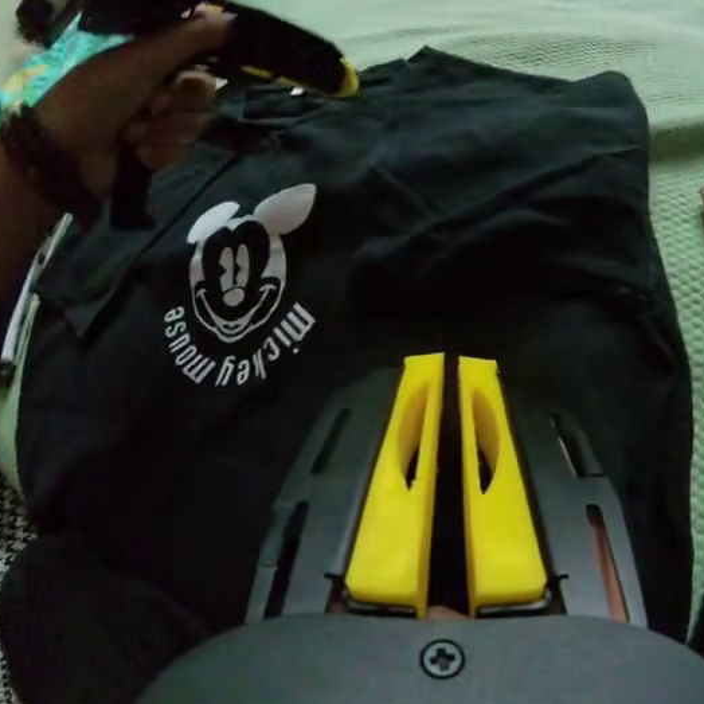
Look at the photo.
Q1. Determine whether point (554, 132) or point (319, 175) is closer to the camera.
A1. Point (554, 132)

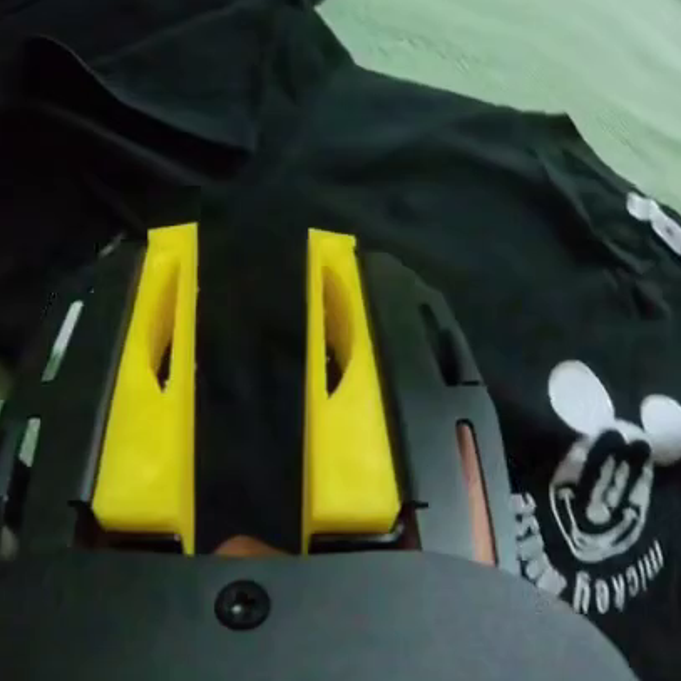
Q2. Determine whether point (633, 462) or point (496, 139) is closer to the camera.
A2. Point (633, 462)

